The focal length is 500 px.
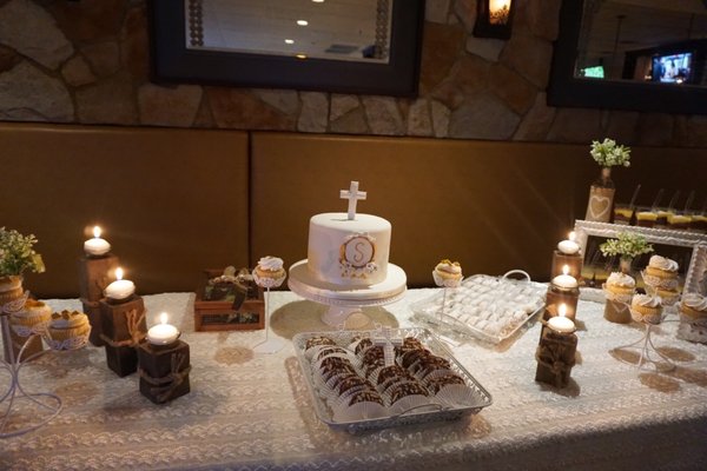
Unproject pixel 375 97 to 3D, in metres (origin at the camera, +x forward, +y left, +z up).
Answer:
(1.60, -0.07, 0.44)

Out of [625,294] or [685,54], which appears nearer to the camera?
[625,294]

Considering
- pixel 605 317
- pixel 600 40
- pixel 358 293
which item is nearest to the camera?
pixel 358 293

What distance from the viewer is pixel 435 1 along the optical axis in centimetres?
157

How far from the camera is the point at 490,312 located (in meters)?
1.35

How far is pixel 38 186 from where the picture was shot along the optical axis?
1377mm

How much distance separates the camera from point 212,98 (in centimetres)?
148

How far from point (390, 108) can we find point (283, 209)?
1.55ft

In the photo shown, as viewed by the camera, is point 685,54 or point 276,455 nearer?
point 276,455

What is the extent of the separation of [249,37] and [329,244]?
701 millimetres

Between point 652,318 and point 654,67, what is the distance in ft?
3.71

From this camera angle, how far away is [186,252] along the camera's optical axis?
155 cm

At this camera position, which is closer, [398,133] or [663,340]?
[663,340]

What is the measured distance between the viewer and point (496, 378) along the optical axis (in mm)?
1090

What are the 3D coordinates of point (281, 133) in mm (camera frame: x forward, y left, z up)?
(1521, 219, 308)

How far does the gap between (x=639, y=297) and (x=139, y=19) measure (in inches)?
58.2

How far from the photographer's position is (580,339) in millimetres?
1298

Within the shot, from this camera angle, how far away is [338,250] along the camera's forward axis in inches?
47.0

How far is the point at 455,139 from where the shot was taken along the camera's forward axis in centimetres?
167

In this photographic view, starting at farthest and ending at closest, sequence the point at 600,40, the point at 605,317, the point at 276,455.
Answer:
the point at 600,40, the point at 605,317, the point at 276,455

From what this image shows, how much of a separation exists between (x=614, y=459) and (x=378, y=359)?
491mm

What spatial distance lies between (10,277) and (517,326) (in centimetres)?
113

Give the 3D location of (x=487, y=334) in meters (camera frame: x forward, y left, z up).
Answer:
(1.24, -0.33, -0.24)
